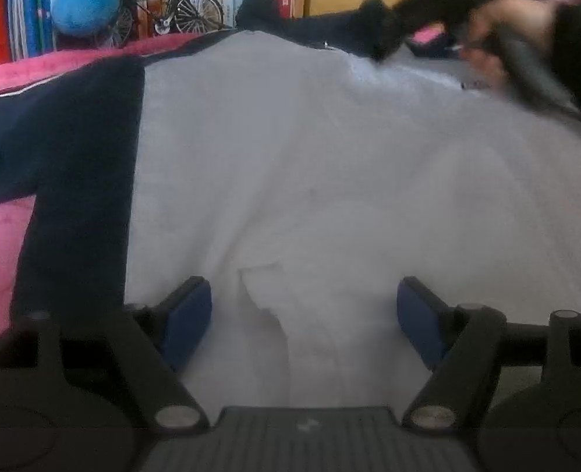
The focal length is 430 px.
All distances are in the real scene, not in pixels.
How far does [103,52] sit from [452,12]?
0.346 meters

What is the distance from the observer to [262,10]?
456mm

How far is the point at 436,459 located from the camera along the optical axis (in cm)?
5.2

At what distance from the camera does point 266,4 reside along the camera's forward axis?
1.527ft

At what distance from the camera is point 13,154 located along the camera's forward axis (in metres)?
0.210

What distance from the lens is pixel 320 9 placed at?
1.631ft

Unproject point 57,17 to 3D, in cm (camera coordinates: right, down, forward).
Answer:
(-24.7, -21.8, 36.1)

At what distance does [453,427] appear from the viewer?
5.8 centimetres

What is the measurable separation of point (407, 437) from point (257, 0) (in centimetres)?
51.8

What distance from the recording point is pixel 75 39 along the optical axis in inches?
15.48

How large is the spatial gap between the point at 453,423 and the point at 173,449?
0.135 feet

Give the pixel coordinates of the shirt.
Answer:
[308, 170]

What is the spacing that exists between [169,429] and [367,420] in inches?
1.18

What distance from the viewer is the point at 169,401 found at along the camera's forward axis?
0.066m

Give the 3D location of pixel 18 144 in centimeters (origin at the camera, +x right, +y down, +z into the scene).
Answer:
(-16.0, -4.8, 21.4)
